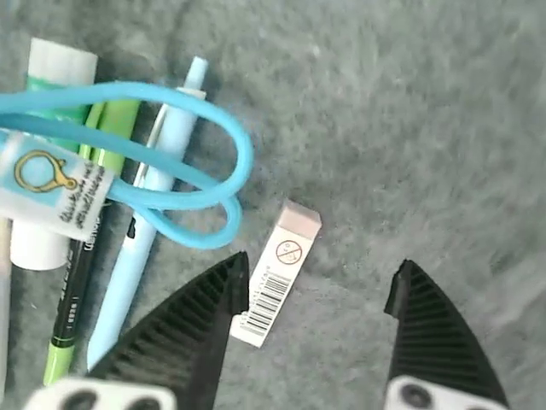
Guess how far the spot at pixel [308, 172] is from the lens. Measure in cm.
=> That's 14.9cm.
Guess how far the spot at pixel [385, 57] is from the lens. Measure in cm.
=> That's 13.7cm.
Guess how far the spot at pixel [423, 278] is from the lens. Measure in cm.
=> That's 11.8cm.
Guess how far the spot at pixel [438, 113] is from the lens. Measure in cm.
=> That's 14.2cm.
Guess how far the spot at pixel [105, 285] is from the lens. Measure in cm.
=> That's 16.5cm.
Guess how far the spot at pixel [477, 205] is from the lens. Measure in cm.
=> That's 15.2cm.
